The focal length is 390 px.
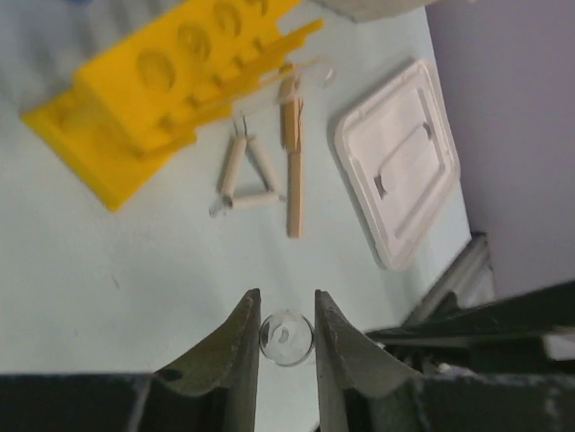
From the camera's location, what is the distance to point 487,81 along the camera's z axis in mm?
682

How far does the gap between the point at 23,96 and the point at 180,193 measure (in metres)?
0.12

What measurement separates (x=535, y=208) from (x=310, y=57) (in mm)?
547

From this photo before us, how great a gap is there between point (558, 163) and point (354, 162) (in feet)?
1.45

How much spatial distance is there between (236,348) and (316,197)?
350 millimetres

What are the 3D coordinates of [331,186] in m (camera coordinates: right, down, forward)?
(0.050, -0.033, 0.442)

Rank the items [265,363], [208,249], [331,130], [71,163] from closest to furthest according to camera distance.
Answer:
1. [265,363]
2. [71,163]
3. [208,249]
4. [331,130]

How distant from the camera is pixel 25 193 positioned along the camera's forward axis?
23.4 cm

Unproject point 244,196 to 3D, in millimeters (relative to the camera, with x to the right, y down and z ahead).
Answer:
(-38, -17, 346)

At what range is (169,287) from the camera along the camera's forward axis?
0.30 m

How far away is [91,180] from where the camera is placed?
0.25 m

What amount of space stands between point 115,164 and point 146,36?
94 mm

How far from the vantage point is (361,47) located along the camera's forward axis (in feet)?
1.65

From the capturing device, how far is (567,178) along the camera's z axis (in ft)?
2.17

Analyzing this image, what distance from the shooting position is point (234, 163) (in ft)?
1.10

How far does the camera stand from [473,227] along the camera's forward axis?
79.8 cm

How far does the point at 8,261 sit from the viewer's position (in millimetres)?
226

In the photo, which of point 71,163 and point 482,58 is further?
point 482,58

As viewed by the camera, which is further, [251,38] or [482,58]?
[482,58]

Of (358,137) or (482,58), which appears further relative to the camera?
(482,58)

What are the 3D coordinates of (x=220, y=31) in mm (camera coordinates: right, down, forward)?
(-41, -112, 235)

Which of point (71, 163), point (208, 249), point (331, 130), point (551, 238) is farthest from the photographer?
point (551, 238)

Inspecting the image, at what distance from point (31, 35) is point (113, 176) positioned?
0.10m
